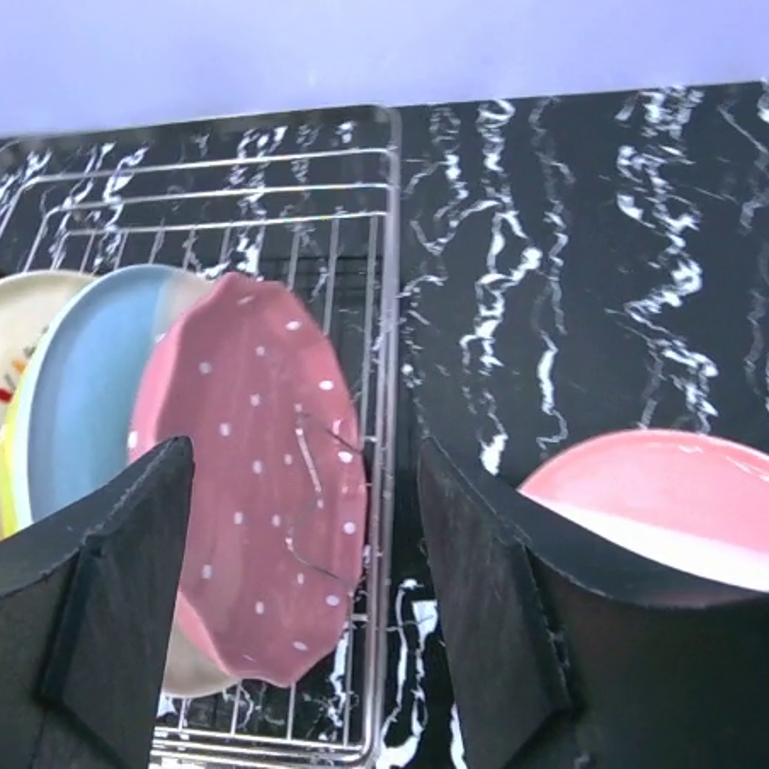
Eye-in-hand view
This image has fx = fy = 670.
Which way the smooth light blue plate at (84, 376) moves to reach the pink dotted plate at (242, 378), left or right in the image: right.
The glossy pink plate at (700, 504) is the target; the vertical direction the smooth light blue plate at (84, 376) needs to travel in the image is down.
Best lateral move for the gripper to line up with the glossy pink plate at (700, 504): right.
